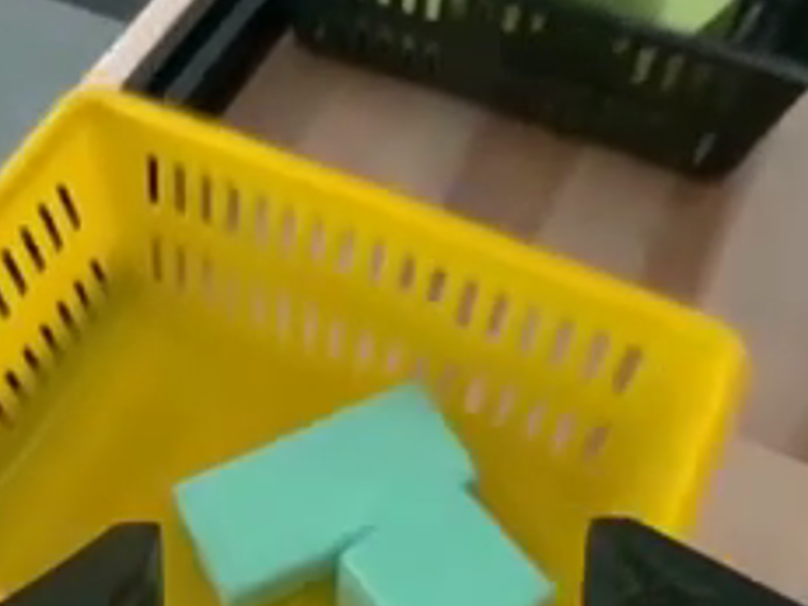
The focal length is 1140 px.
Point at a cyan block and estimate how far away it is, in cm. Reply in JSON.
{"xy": [295, 495], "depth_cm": 23.9}
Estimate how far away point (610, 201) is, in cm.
30.7
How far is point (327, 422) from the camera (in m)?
0.25
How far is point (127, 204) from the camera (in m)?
0.27
